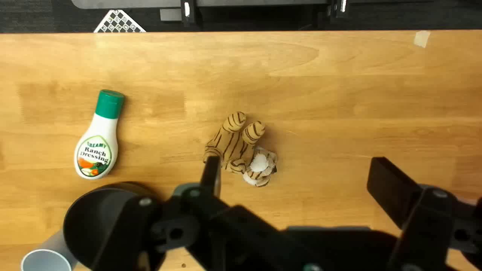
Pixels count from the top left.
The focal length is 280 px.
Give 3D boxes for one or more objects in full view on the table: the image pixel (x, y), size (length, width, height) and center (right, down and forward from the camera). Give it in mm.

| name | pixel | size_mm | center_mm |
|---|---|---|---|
| ranch dressing bottle | [95, 153] | [150, 61, 44] | [-224, -2, 461] |

